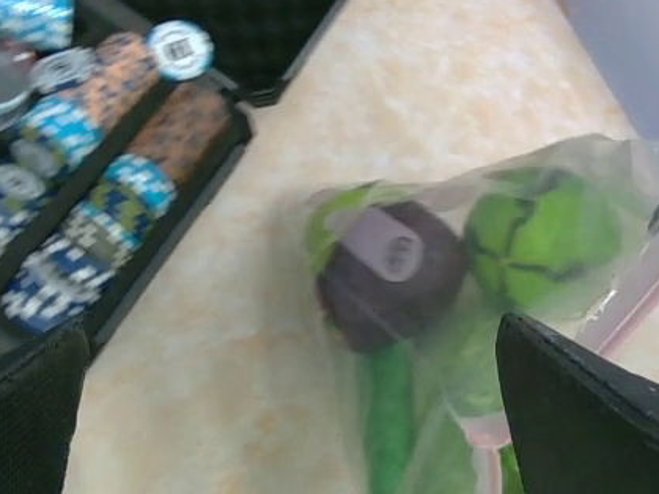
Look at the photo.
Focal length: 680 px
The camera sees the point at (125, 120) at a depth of 0.39 metres.
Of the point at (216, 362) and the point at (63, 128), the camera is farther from the point at (216, 362).
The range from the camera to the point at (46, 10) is 0.38 metres.
